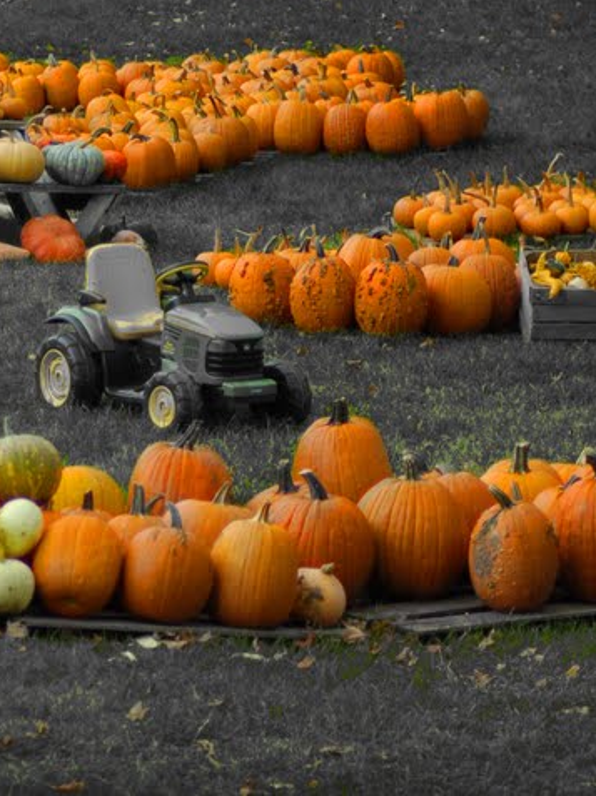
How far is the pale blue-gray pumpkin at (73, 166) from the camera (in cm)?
2580.5
